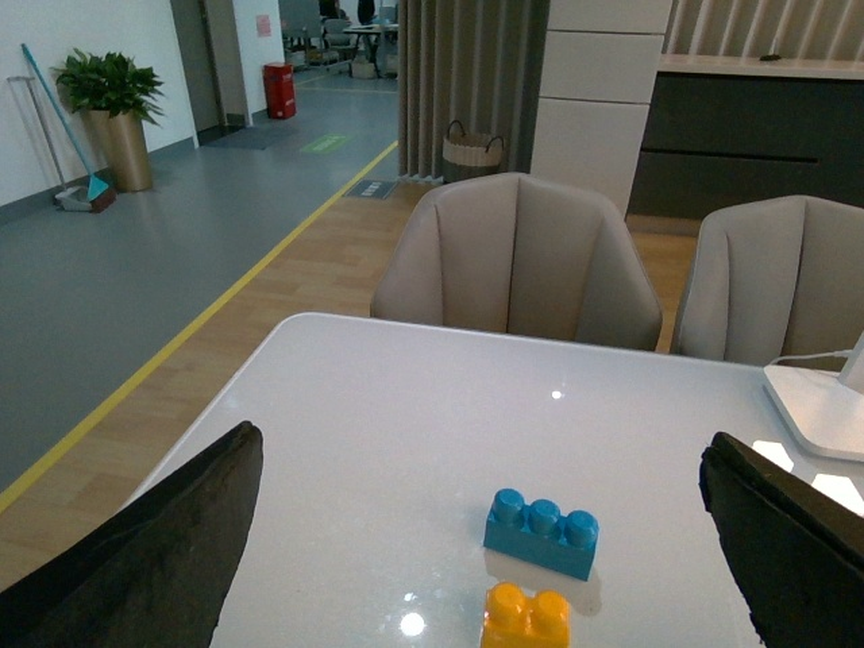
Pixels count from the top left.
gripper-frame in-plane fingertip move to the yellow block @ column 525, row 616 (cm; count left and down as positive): [-5.9, 29.7]
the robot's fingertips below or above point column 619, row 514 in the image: above
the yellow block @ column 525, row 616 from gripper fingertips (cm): 33.8
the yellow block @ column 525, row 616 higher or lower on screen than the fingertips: lower
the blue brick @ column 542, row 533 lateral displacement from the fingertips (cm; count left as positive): -8.5
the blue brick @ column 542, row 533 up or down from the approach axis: down
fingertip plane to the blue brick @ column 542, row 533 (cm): 22.7
